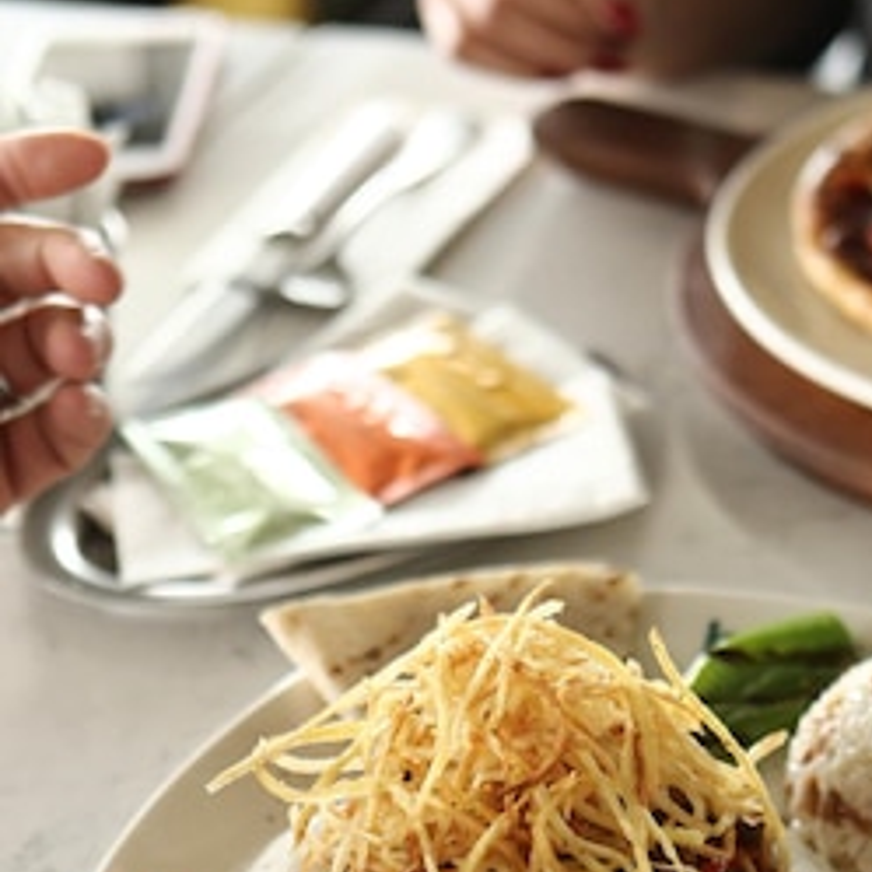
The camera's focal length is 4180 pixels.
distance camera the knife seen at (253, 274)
About 1.38 m
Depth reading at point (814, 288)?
About 1.36 m
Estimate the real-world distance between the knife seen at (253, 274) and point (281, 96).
About 0.18 m
